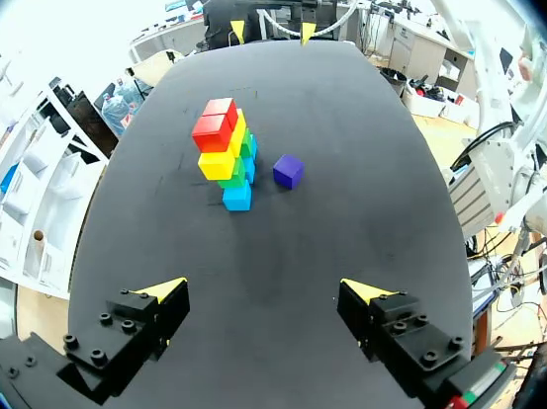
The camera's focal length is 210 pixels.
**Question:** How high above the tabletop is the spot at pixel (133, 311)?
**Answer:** 18.1 cm

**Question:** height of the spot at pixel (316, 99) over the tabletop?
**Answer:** 0.0 cm

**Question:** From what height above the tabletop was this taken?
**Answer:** 24.6 cm

